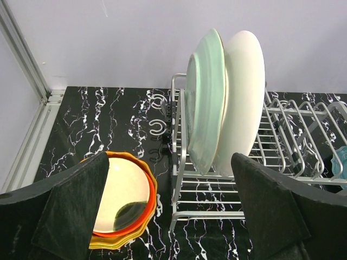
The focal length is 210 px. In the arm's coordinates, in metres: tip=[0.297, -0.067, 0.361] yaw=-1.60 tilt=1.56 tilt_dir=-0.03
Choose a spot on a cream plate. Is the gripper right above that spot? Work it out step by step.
Cream plate: at (245, 97)
Going straight down, the gripper lands at: (155, 254)
Offset right in the picture ~ 0.076 m
Offset up in the picture ~ 0.085 m
Picture right, in the arm's axes = (cos(yaw), sin(yaw)) = (cos(-1.60), sin(-1.60)) = (-0.029, -1.000)
Picture up, in the arm's axes = (-sin(yaw), cos(yaw)) = (1.000, -0.029)
Move = offset right * picture right + offset up * picture up = 0.076 * (-0.029, -1.000) + 0.085 * (1.000, -0.029) = (0.083, -0.078) m
Goal = tip + move = (0.297, -0.067) + (0.083, -0.078) = (0.380, -0.145) m
Length of the move = sqrt(0.083**2 + (-0.078)**2) = 0.114 m
Lined up (within 0.02 m)? 0.114 >= 0.02, so no
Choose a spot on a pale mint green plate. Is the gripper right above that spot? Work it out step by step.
Pale mint green plate: at (207, 103)
Going straight down, the gripper lands at: (155, 254)
Offset right in the picture ~ 0.041 m
Offset up in the picture ~ 0.094 m
Picture right, in the arm's axes = (cos(yaw), sin(yaw)) = (cos(-1.60), sin(-1.60)) = (-0.029, -1.000)
Picture up, in the arm's axes = (-sin(yaw), cos(yaw)) = (1.000, -0.029)
Move = offset right * picture right + offset up * picture up = 0.041 * (-0.029, -1.000) + 0.094 * (1.000, -0.029) = (0.093, -0.044) m
Goal = tip + move = (0.297, -0.067) + (0.093, -0.044) = (0.390, -0.111) m
Length of the move = sqrt(0.093**2 + (-0.044)**2) = 0.103 m
Lined up (within 0.02 m)? 0.103 >= 0.02, so no
